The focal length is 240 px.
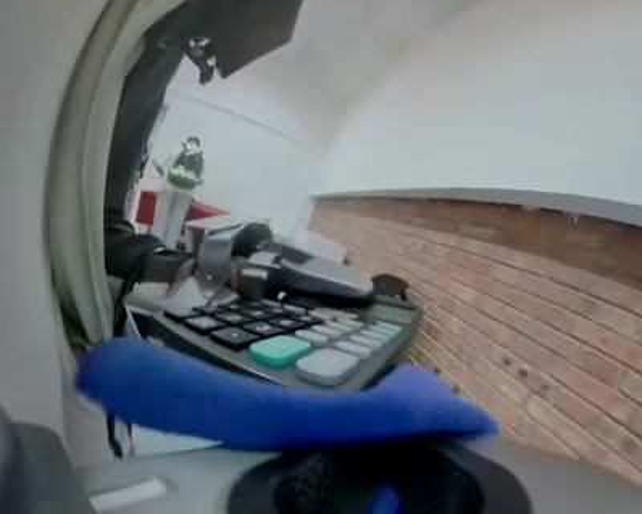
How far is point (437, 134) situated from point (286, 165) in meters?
3.09

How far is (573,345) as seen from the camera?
35.8cm

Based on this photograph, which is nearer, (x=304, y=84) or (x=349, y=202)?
(x=349, y=202)

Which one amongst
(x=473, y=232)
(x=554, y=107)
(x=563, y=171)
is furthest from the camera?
(x=473, y=232)

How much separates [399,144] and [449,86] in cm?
44.1

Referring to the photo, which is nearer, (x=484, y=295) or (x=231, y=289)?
(x=231, y=289)

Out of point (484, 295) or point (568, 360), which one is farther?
point (484, 295)

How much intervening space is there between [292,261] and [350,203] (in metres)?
2.14

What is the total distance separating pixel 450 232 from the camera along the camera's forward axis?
3.055ft

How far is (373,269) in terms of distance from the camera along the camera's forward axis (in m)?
1.45

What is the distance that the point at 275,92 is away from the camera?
3.65m

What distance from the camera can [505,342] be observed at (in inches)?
21.24

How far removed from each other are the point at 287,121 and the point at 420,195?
333.6cm

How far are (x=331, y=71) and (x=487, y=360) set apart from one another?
4052mm

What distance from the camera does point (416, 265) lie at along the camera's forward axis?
1.07 metres

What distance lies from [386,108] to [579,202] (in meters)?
1.91

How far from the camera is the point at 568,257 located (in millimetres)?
444

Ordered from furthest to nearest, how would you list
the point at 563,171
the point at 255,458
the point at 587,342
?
the point at 563,171 → the point at 587,342 → the point at 255,458

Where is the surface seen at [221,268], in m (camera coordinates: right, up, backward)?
(-0.076, -0.007, -0.190)

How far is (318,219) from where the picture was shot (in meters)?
3.28

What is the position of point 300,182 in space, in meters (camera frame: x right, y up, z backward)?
(-0.330, 1.146, -3.866)

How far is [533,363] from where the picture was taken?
43.9 centimetres

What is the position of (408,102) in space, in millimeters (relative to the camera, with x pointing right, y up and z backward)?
(548, 1101, -1522)
